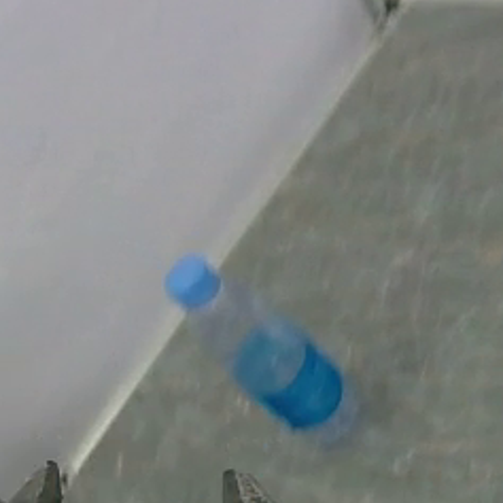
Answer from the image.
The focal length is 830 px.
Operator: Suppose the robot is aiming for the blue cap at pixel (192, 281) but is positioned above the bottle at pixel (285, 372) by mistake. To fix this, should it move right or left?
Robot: Left.
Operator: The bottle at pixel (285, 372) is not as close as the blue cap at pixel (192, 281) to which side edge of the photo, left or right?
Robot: Left.
